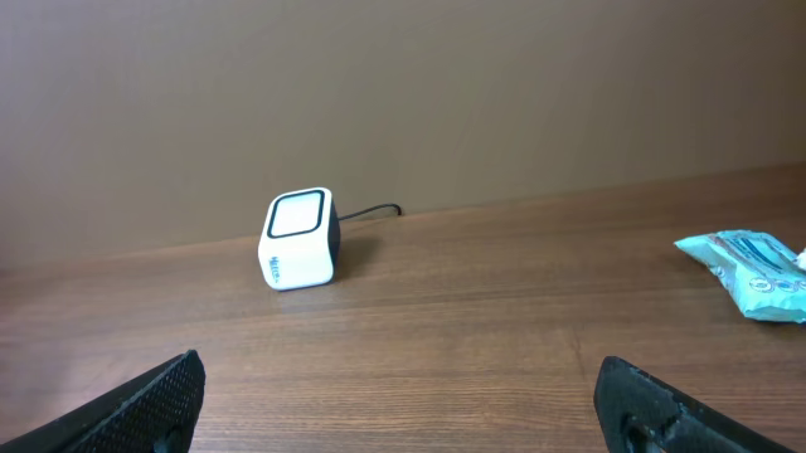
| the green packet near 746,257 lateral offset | 29 centimetres to the right |
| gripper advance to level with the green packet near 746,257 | 23 centimetres |
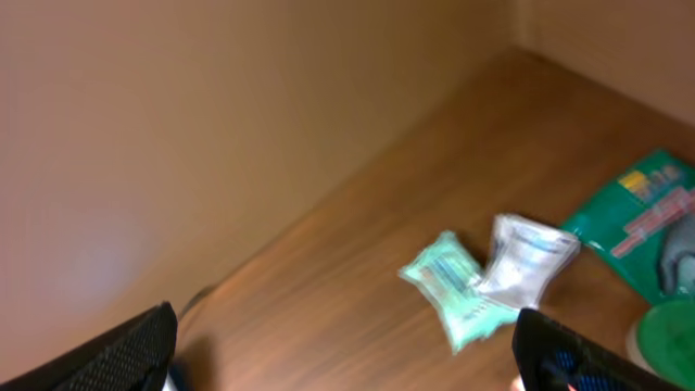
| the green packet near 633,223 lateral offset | 31 centimetres to the right |
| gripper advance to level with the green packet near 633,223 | 26 centimetres |
